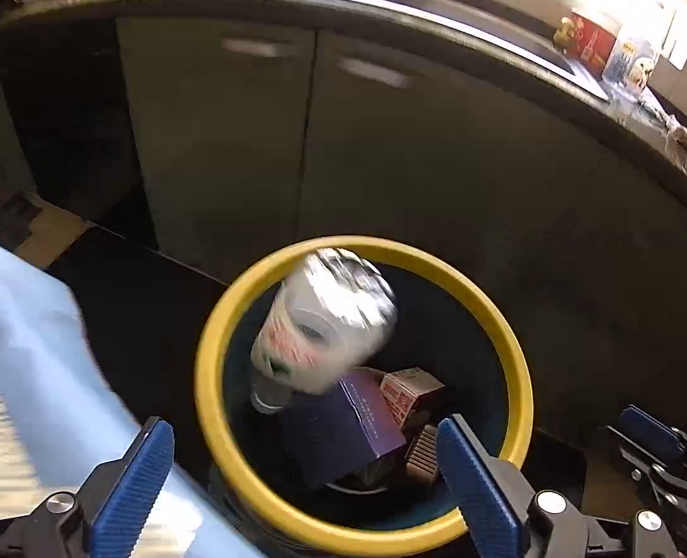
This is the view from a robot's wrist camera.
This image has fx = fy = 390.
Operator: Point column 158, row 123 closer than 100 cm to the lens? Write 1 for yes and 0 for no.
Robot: 1
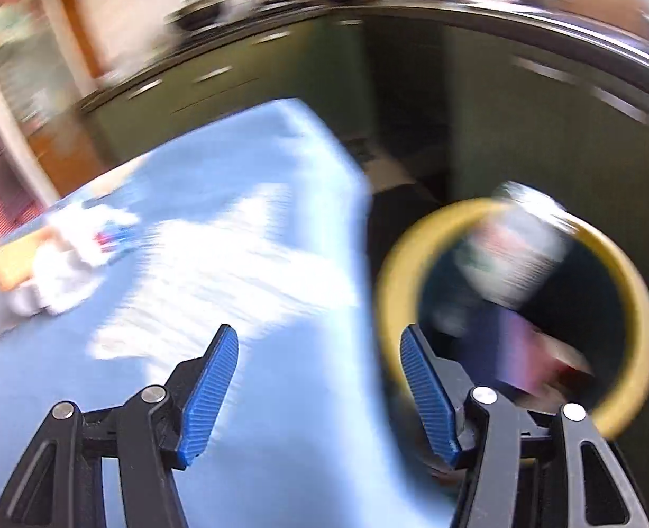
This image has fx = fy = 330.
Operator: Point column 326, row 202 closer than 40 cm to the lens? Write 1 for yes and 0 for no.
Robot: 1
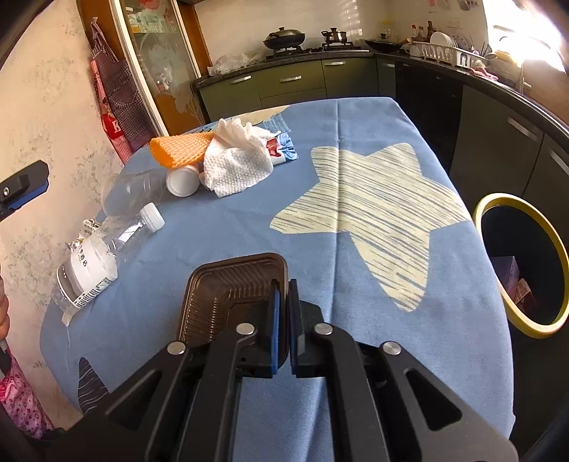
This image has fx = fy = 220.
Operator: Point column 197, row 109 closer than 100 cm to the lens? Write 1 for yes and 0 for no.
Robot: 0
